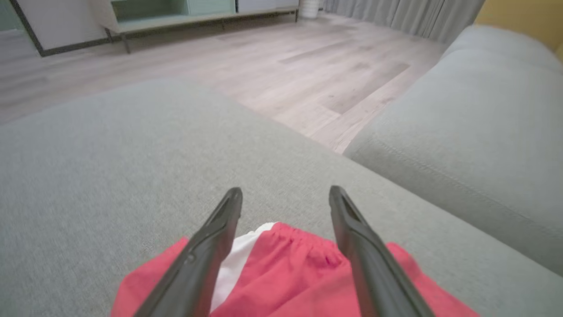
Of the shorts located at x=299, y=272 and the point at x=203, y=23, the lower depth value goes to the shorts located at x=299, y=272.
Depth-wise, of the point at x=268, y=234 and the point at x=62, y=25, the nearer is the point at x=268, y=234.
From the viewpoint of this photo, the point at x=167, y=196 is 22.3 centimetres away.
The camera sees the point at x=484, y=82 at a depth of 58.1 centimetres.
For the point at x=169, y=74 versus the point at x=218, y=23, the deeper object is the point at x=218, y=23.
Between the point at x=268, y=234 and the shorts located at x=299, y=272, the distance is 3.6 centimetres.
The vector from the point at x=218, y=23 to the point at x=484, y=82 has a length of 239.9 centimetres.
